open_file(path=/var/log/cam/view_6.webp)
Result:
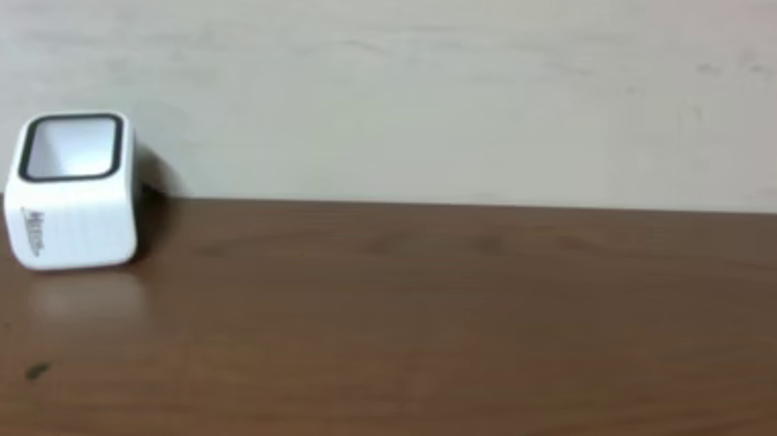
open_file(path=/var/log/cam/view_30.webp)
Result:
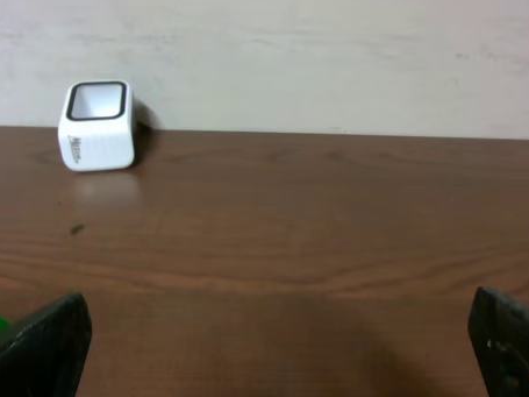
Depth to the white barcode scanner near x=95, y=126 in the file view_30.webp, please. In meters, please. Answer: 0.468 m.
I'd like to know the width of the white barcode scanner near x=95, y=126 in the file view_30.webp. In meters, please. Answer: 0.089 m.
